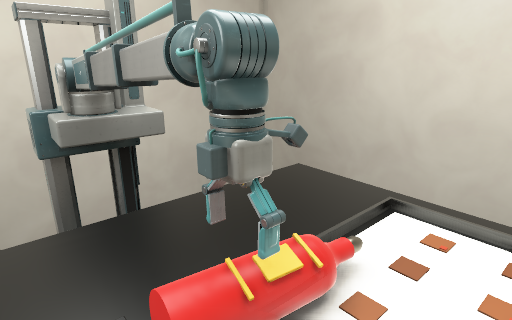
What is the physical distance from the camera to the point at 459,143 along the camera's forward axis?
1.783m

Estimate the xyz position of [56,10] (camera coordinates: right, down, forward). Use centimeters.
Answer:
(-67.9, -50.9, 109.5)

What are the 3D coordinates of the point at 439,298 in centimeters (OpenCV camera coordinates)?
(26.9, 20.3, 47.2)

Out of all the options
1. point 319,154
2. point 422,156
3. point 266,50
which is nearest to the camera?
point 266,50

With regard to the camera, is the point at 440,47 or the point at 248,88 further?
the point at 440,47

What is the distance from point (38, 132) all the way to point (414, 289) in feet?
3.945

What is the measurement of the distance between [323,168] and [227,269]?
7.318 feet

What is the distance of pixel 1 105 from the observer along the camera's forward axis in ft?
5.651

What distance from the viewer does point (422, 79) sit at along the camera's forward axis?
186.5cm

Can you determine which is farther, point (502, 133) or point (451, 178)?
point (451, 178)

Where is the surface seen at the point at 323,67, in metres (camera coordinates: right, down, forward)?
(0.497, -0.681, 2.366)

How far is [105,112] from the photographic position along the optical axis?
1.096 metres

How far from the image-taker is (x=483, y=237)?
0.636 meters

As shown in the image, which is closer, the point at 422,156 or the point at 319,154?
the point at 422,156

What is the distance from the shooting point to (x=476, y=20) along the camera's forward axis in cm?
161.9

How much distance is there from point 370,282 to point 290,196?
0.391 metres

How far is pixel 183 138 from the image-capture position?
8.156ft

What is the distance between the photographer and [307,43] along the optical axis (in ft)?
7.986

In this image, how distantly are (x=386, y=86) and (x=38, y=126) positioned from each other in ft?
6.104

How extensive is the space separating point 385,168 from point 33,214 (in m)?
2.229

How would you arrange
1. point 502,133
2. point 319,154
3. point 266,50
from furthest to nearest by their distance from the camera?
point 319,154 > point 502,133 > point 266,50

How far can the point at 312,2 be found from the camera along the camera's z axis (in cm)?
233.1

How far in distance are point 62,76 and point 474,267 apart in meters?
1.182
